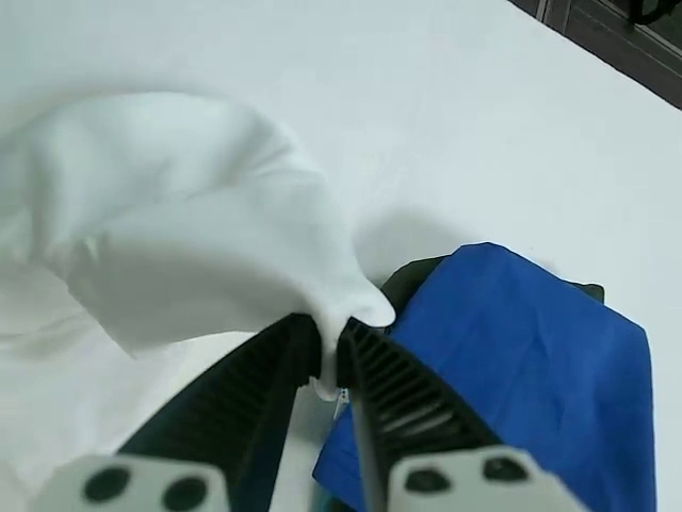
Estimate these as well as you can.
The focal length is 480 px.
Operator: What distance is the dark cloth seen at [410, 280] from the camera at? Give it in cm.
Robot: 24.3 cm
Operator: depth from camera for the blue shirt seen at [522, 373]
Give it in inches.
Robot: 9.3 in
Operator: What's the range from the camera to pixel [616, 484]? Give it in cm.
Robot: 23.0 cm
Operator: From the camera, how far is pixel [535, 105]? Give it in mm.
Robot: 337 mm
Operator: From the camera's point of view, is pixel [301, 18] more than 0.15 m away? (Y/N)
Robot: Y
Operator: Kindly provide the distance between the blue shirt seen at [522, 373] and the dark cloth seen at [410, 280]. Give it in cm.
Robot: 7.1 cm
